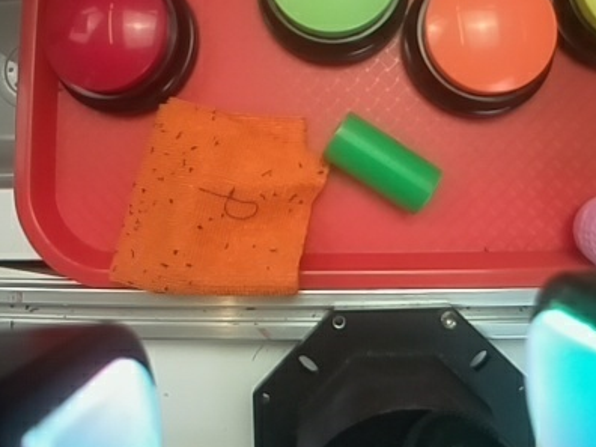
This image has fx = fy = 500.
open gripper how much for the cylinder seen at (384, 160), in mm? 29
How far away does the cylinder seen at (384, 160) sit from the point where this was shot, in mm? 262
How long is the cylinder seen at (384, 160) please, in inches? 2.4
